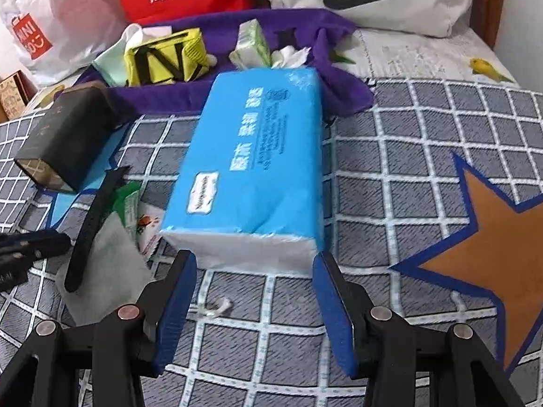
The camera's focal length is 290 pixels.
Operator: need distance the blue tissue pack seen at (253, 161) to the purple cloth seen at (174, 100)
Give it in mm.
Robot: 168 mm
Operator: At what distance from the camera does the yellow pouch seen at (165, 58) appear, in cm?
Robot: 32.2 cm
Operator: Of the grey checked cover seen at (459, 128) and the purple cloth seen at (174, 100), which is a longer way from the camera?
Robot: The purple cloth
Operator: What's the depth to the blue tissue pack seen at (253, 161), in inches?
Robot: 6.6 in
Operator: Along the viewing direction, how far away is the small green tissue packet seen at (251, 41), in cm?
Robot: 26.3 cm
